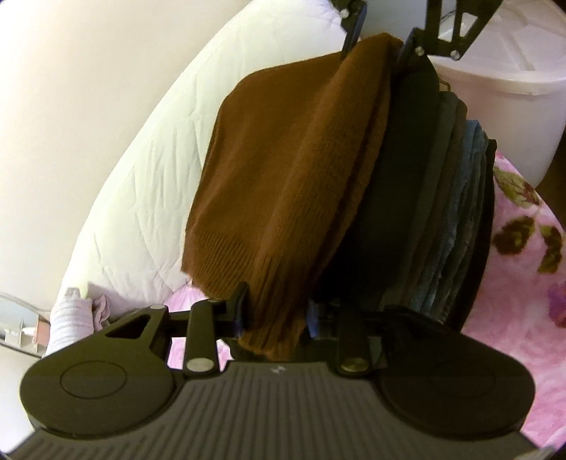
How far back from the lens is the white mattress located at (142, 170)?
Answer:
436 millimeters
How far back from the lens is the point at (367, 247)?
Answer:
127 millimeters
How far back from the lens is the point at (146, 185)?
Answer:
442 millimeters
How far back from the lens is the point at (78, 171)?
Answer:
539 millimeters
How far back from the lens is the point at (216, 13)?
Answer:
407 millimeters
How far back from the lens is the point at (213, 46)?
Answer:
377 millimeters
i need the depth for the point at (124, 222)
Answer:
473 millimeters
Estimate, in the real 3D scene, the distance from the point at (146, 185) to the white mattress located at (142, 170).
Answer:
31 millimeters
